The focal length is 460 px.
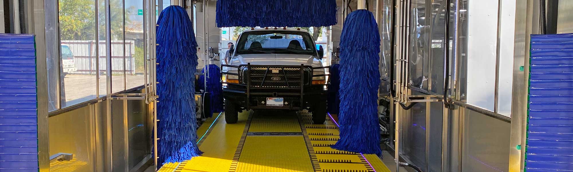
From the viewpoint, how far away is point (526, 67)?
2504mm

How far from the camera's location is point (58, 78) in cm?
346

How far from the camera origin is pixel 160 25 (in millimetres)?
5457

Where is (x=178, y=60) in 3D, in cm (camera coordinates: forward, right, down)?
(550, -128, -31)

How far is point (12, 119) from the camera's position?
7.91ft

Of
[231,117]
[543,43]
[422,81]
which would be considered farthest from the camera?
[231,117]

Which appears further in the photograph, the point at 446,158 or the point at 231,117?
the point at 231,117

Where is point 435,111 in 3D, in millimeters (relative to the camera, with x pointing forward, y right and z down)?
(4820, 1556, 265)

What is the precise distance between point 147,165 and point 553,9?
4.78 m

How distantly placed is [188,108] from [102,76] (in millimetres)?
1537

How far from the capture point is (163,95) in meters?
5.51

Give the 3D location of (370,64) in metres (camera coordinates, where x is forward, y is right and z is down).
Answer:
(5.91, 1.07, -0.28)

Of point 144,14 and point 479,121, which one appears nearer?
point 479,121

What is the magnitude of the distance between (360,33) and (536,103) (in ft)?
11.3

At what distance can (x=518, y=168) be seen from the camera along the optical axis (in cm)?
259

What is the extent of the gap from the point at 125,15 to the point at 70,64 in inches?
63.2

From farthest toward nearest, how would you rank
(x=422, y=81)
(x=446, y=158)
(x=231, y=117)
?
(x=231, y=117), (x=422, y=81), (x=446, y=158)

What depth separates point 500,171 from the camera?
3.36 metres

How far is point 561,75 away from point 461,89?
1683mm

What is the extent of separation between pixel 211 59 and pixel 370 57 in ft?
17.5

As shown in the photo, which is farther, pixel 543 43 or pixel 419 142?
pixel 419 142

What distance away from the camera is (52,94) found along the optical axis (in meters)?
3.38

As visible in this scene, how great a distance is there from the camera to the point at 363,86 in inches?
237
